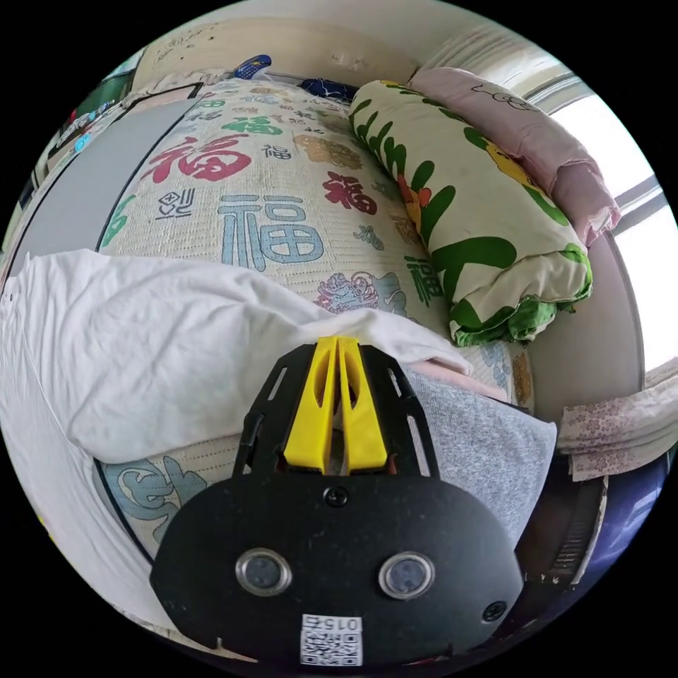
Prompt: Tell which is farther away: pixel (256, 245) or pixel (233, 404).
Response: Pixel (256, 245)

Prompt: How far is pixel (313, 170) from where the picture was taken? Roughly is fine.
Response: 44 cm

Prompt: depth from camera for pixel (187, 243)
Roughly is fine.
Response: 26 cm

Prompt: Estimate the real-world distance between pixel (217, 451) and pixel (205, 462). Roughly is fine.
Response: 3 cm

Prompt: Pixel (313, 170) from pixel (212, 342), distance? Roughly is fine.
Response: 54 cm

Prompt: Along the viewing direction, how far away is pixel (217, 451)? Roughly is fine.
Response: 22 cm

